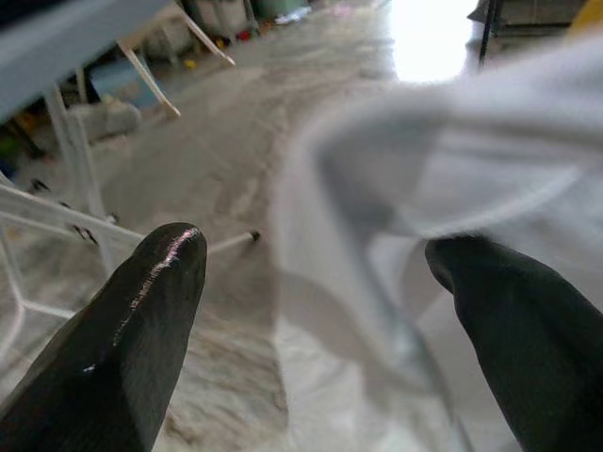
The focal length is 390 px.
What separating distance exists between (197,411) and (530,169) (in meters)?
0.919

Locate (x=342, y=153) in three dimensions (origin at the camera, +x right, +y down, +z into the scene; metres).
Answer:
(0.008, -0.015, 0.083)

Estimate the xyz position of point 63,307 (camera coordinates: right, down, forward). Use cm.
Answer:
(-68.2, 23.7, 107.9)

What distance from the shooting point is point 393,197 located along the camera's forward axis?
0.280ft

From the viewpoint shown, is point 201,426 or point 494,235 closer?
point 494,235

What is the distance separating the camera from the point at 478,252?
3.17 inches

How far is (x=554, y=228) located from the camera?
0.084 metres

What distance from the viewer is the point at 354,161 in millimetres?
83

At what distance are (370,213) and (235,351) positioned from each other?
894mm

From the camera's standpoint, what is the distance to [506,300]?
0.072 metres

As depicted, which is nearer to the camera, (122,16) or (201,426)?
(122,16)

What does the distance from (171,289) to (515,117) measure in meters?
0.075

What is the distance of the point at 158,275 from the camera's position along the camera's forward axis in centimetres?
7.1

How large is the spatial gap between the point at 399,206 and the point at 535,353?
0.038m

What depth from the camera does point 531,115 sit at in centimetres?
7.4

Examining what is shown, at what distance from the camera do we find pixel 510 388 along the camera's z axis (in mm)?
71

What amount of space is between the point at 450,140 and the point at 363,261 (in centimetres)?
3.7

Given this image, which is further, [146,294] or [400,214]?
[400,214]

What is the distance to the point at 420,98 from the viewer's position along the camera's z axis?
78 mm

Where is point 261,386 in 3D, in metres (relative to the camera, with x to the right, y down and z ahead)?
(-0.097, 0.362, 0.850)

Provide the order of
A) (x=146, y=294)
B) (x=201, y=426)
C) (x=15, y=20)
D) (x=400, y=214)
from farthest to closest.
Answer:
(x=201, y=426) → (x=15, y=20) → (x=400, y=214) → (x=146, y=294)

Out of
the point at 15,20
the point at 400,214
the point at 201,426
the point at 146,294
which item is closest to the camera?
the point at 146,294
